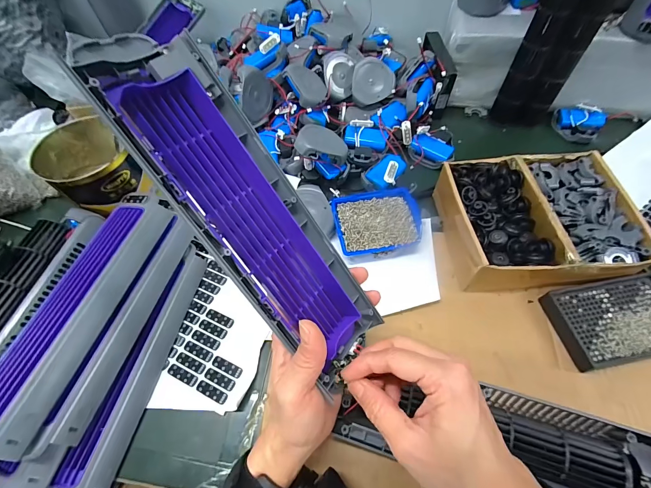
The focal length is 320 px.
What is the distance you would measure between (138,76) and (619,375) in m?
0.522

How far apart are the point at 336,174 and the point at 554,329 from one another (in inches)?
13.40

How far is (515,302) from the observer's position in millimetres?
395

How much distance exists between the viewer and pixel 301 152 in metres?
0.454

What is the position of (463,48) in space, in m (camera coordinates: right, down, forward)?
(0.228, -0.323, 0.524)

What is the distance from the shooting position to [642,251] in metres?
0.348

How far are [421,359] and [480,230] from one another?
25.1 cm

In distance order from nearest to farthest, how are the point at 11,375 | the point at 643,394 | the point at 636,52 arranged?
1. the point at 11,375
2. the point at 643,394
3. the point at 636,52

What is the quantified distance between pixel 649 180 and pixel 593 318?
285mm

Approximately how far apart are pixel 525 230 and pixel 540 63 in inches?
10.53

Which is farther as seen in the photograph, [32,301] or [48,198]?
[48,198]

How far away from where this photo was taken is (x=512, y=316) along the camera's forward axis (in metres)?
0.387

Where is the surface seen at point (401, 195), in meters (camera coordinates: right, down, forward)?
(0.106, -0.067, 0.437)

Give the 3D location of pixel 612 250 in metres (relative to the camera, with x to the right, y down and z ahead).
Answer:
(0.318, 0.008, 0.352)

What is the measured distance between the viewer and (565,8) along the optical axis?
0.415m

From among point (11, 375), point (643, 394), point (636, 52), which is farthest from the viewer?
point (636, 52)

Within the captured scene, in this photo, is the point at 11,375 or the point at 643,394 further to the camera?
the point at 643,394

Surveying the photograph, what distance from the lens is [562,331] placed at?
36.3 centimetres

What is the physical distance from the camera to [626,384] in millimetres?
336

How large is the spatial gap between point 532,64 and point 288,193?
0.469 m

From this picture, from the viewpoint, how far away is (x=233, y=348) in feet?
1.244

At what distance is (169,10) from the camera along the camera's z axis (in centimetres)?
60.8
